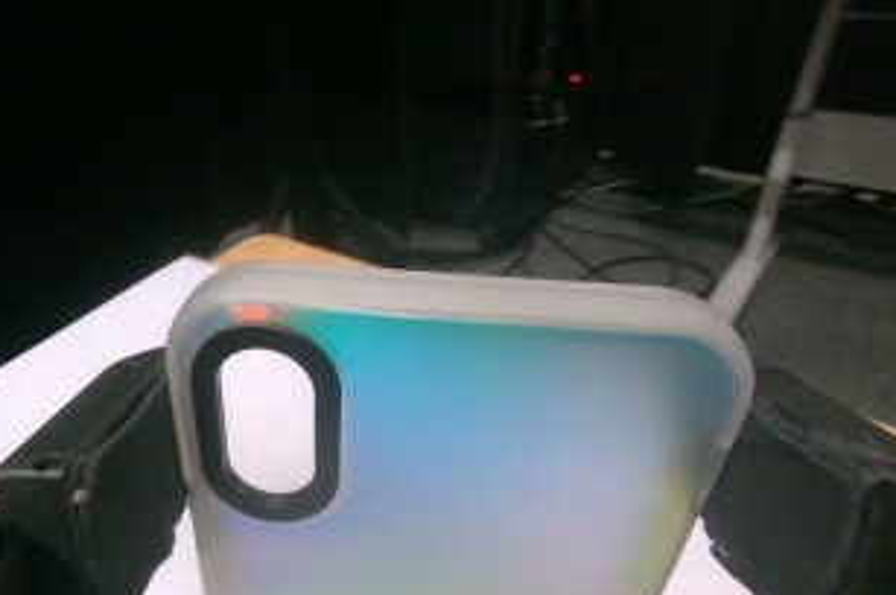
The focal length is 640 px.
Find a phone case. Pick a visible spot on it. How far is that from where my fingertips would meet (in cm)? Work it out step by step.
Where the fingertips would meet: pixel (420, 385), depth: about 11.2 cm
Phone case: pixel (450, 576), depth: about 8.9 cm
Ahead = object depth - fingertip depth = 8.9 - 11.2 = -2.3 cm
Right of the fingertips: about 0.3 cm
Down from the fingertips: about 2.5 cm
Straight-line distance = sqrt(ahead^2 + right^2 + down^2) = sqrt((-2.3)^2 + 0.3^2 + 2.5^2) = 3.4 cm
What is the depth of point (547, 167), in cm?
177.8
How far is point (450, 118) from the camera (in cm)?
148.7
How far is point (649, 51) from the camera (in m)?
1.572
